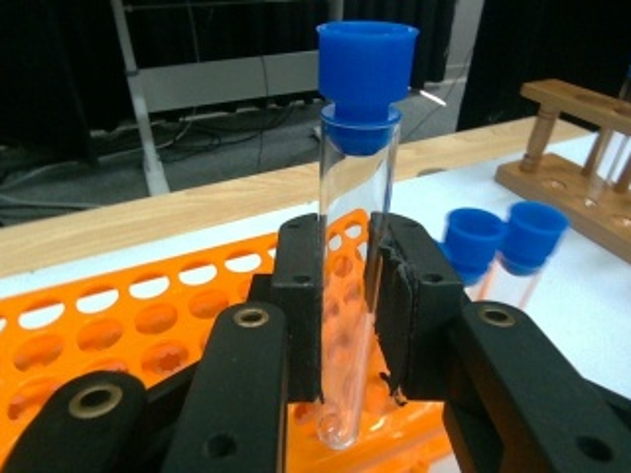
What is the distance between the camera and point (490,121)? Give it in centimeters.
approximately 139.3 cm
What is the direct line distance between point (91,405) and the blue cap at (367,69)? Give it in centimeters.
approximately 6.0 cm
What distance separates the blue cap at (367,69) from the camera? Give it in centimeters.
approximately 5.7 cm
